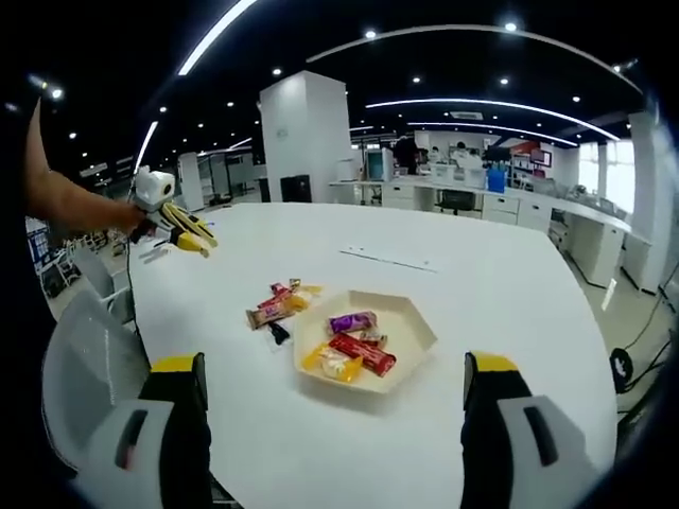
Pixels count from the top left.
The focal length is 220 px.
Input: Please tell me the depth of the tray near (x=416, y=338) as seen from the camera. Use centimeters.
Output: About 31 cm.
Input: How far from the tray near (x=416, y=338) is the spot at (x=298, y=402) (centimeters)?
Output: About 19 cm.
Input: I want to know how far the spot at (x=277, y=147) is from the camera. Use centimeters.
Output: About 310 cm.
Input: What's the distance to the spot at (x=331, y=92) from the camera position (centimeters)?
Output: About 287 cm.
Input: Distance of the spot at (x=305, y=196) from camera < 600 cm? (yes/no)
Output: Yes.
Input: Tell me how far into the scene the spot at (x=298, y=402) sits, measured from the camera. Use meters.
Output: About 0.24 m.
